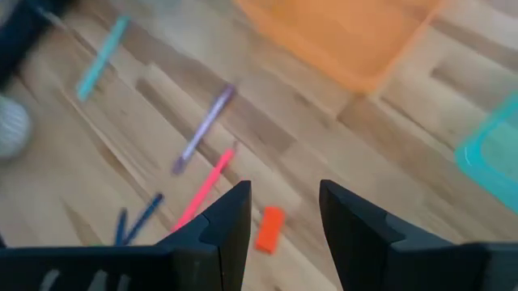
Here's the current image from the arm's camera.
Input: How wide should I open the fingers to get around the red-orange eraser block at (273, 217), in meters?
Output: Roughly 0.02 m.
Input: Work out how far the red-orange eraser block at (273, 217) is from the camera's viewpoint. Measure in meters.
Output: Roughly 0.29 m.
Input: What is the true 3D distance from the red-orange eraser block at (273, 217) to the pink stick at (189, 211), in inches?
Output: Roughly 4 in.
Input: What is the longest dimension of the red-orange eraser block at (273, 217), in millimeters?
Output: Roughly 49 mm.
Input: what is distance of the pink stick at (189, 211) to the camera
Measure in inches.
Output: Roughly 12 in.
